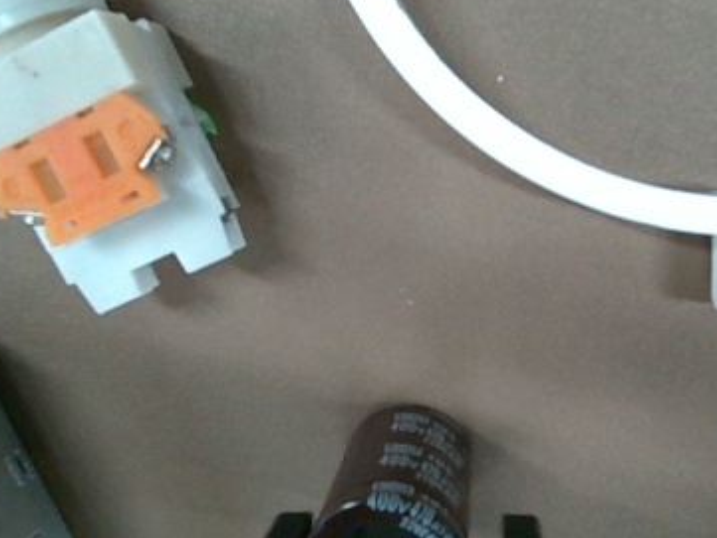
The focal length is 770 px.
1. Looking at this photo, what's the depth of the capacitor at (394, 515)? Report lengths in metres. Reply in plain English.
The estimated depth of the capacitor at (394, 515) from the camera is 0.130 m.
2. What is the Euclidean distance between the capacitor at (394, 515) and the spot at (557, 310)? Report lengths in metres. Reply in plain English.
Straight-line distance, the capacitor at (394, 515) to the spot at (557, 310): 0.060 m.
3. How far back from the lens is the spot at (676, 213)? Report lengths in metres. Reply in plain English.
The camera sees the spot at (676, 213) at a depth of 0.132 m.
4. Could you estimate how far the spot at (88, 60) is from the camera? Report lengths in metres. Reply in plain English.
Seen from the camera, the spot at (88, 60) lies at a depth of 0.139 m.
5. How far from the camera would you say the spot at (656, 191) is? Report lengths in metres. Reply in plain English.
The estimated depth of the spot at (656, 191) from the camera is 0.132 m.
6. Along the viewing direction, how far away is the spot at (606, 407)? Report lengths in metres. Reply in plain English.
The spot at (606, 407) is at a depth of 0.166 m.
